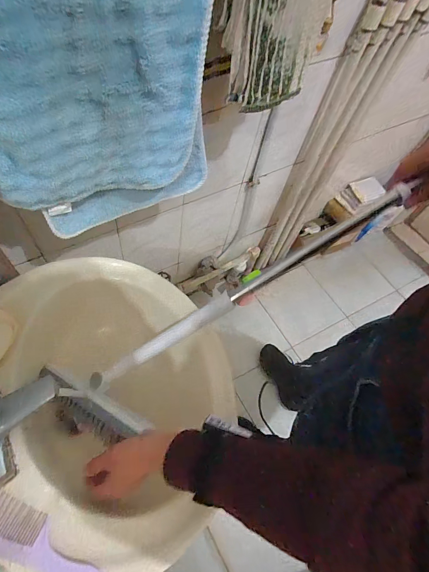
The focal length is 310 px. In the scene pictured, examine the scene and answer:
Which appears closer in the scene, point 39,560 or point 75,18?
point 75,18

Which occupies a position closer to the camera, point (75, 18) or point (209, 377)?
point (75, 18)

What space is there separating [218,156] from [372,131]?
2.044ft

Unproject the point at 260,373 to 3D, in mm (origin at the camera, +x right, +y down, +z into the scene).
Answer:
(154, 334, 1220)

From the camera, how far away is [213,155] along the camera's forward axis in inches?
29.76

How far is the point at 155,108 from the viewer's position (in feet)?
1.402

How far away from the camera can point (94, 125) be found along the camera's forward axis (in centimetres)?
39.3

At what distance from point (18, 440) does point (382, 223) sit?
1.609 meters

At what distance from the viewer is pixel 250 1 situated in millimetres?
387

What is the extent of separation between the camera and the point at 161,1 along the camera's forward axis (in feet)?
1.084

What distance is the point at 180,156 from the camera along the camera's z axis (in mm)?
509

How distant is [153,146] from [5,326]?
38.3 centimetres

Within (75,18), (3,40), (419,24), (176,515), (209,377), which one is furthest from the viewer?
(419,24)

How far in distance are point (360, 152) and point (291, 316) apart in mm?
666

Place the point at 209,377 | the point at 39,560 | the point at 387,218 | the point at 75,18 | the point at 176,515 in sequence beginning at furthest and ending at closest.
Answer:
the point at 387,218 > the point at 209,377 > the point at 176,515 > the point at 39,560 > the point at 75,18

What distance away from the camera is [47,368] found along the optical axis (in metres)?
0.530

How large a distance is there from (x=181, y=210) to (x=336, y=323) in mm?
862

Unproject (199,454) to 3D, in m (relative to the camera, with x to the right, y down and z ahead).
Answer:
(-0.025, 0.213, 0.392)

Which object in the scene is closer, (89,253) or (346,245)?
(89,253)

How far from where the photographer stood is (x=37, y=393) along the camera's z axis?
14.92 inches

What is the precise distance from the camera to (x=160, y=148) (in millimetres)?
480

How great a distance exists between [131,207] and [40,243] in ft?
0.932

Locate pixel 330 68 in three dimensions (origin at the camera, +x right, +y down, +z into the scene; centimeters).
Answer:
(24.5, -48.6, 72.7)
